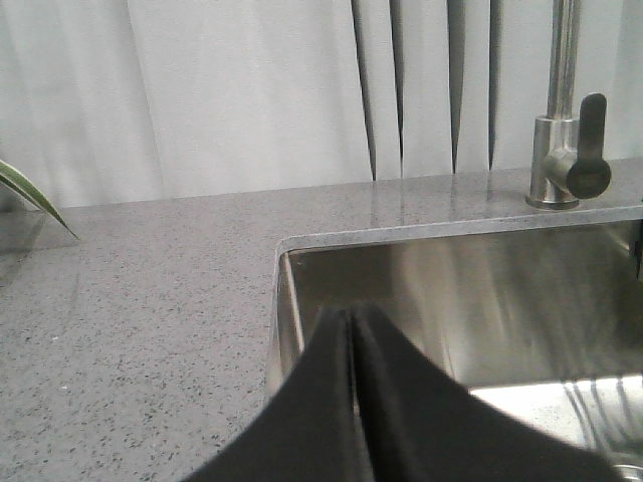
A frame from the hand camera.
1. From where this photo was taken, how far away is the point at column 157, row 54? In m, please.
0.587
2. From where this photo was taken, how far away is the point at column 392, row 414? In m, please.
0.068
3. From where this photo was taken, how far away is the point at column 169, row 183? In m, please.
0.644
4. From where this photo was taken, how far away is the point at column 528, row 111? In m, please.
0.629
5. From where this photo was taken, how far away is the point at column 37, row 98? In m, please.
0.606
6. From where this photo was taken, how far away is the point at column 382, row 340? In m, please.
0.089
